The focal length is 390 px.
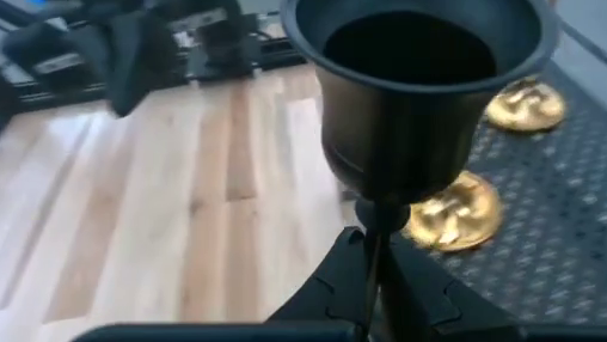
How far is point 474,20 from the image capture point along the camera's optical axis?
0.079 meters

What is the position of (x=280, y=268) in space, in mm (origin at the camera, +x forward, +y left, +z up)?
(391, 23, -97)

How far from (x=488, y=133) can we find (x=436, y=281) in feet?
0.831

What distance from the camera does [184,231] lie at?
44.2 cm

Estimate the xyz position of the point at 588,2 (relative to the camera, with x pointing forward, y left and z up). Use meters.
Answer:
(2.292, -1.780, 1.051)

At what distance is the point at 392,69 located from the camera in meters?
0.090

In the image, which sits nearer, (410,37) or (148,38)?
(410,37)

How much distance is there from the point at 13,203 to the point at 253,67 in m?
0.377

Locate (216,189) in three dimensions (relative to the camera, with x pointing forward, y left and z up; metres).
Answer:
(0.482, 0.104, -0.023)

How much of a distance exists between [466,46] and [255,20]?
0.686 m

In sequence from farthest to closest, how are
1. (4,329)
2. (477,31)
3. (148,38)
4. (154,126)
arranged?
(154,126) → (4,329) → (148,38) → (477,31)

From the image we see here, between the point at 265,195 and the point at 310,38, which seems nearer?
the point at 310,38

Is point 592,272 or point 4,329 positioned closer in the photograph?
point 592,272

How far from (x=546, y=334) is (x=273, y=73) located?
647 mm

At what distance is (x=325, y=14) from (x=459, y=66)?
3.1cm

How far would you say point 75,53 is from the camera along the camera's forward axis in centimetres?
31.5

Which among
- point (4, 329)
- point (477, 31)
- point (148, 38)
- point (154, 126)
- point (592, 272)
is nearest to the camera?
point (477, 31)

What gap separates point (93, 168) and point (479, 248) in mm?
503

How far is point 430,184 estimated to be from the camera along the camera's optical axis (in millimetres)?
78

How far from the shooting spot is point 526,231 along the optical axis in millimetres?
224

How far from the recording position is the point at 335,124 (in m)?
0.075

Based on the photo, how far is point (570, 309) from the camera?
7.27 inches

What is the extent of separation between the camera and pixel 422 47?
3.42 inches
